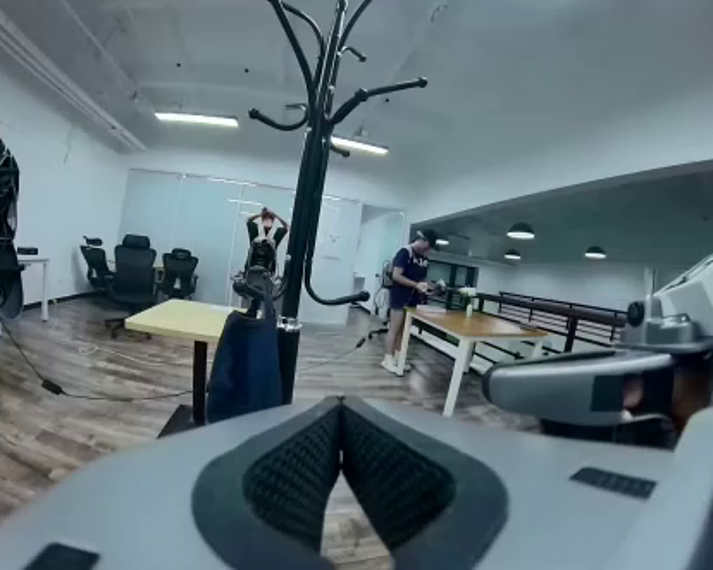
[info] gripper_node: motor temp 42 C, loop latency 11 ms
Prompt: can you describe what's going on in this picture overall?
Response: it's an office-like room with a wood-look floor, white walls and a black coat rack standing close to the camera. one person in dark clothes is standing at a brown-topped table, and another is further back with their arms raised. there are some black office chairs on the left and a dark gripper at the bottom of the view.

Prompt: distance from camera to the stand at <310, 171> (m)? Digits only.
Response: 0.43

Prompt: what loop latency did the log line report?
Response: 11 ms

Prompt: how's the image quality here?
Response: a bit soft and grainy, with wide-angle distortion

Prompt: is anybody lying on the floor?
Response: no, nobody is

